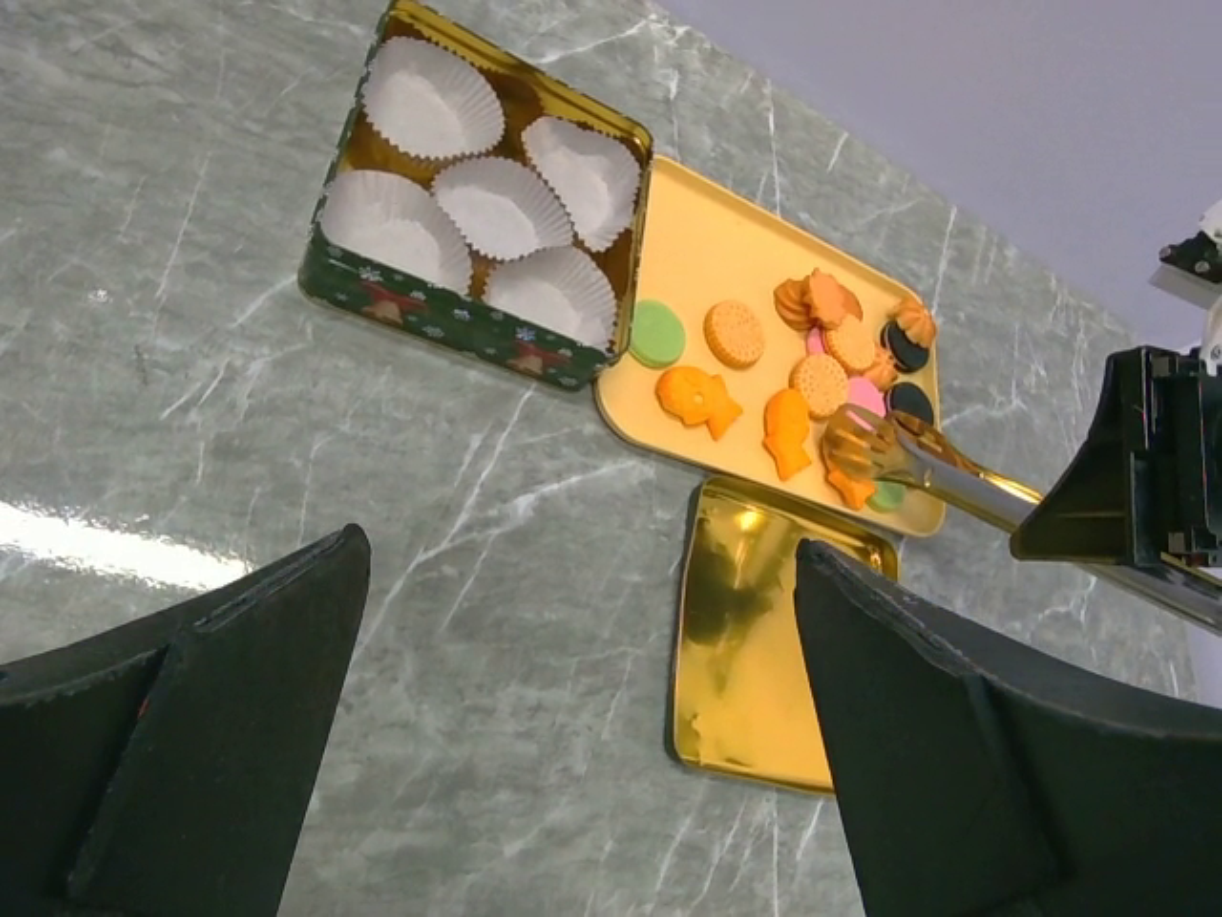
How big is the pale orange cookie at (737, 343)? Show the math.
Actual span ≈ 4.7 cm
Edges: (724, 303), (745, 366)
Span in pixels = √((745 − 724)² + (366 − 303)²) = 66 px
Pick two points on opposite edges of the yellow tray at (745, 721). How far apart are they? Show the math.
Actual span ≈ 17.9 cm
Edges: (742, 776), (805, 504)
Span in pixels = √((805 − 742)² + (776 − 504)²) = 279 px
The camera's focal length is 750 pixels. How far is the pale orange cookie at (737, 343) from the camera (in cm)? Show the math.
Distance = focal length × actual span ÷ span in pixels = 750 × 4.7 ÷ 66 = 53.4 cm
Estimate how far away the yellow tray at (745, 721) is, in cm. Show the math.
Distance = focal length × actual span ÷ span in pixels = 750 × 17.9 ÷ 279 = 48.1 cm
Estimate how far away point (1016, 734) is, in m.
0.068
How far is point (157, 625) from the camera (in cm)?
9.5
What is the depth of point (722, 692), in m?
0.440
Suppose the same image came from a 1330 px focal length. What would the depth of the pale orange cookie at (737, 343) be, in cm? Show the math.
Distance = focal length × actual span ÷ span in pixels = 1330 × 4.7 ÷ 66 = 94.7 cm
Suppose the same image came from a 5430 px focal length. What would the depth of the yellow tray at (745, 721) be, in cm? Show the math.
Distance = focal length × actual span ÷ span in pixels = 5430 × 17.9 ÷ 279 = 348.4 cm
